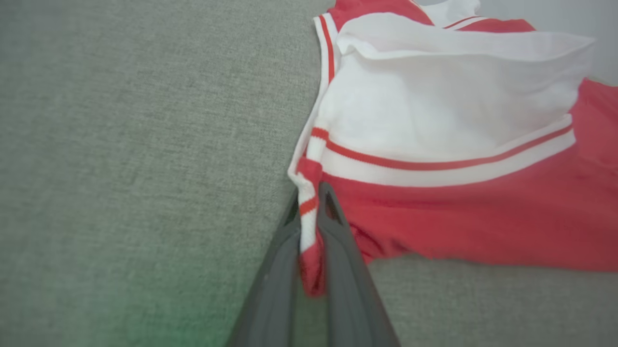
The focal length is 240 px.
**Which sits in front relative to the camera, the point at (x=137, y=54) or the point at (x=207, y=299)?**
The point at (x=207, y=299)

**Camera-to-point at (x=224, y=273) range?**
8.8 centimetres

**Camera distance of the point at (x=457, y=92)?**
14.1 centimetres

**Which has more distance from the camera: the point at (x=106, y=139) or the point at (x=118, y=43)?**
The point at (x=118, y=43)

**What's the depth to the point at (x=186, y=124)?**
10.8 centimetres

